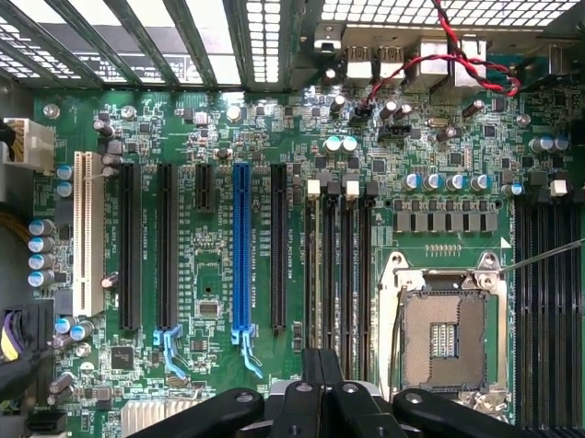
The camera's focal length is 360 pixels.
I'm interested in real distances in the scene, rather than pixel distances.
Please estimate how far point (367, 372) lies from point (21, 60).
Close to 0.24m.
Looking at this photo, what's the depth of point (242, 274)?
About 0.20m from the camera.
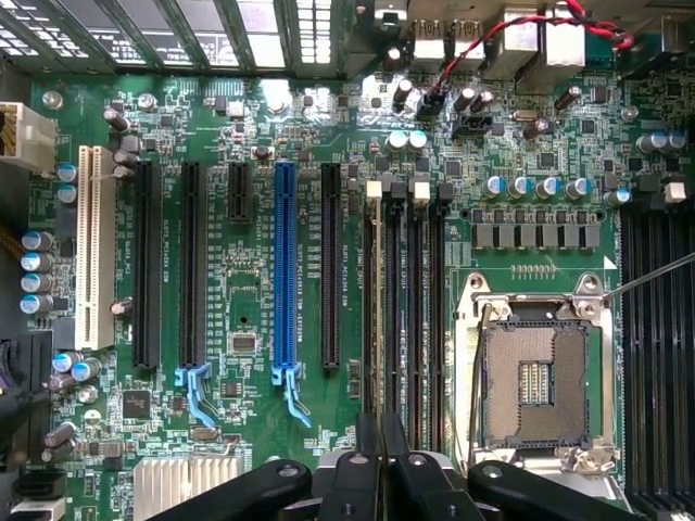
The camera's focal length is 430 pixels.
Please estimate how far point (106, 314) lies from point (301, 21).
Close to 0.14m.
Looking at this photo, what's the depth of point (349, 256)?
About 0.20m from the camera.
